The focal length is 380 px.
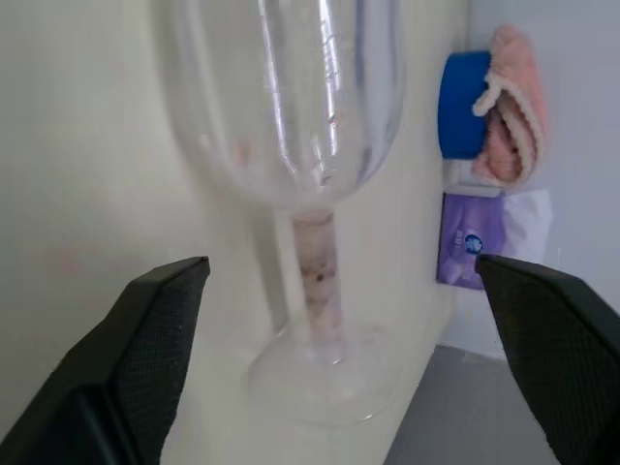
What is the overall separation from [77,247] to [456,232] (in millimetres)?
445

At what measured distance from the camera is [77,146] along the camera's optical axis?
0.095 metres

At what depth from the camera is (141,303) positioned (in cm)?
6.8

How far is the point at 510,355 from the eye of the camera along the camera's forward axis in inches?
3.39

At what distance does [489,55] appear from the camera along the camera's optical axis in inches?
15.10

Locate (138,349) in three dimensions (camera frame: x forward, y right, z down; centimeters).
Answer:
(6.1, -2.7, 1.9)

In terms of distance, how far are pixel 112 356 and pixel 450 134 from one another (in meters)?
0.416

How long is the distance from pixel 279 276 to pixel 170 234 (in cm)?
6.5

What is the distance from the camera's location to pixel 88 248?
100 millimetres

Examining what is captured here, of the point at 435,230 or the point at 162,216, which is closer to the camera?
the point at 162,216

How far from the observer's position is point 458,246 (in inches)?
18.54

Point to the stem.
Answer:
[319,266]

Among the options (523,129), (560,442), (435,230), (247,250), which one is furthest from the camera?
(435,230)

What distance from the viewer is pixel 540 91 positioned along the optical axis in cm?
38.1

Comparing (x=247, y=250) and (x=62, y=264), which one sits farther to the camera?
(x=247, y=250)

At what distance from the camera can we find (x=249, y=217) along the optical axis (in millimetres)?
150

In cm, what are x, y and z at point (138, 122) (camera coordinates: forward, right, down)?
(10.5, -4.7, -3.1)

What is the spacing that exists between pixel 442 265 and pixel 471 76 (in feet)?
0.748
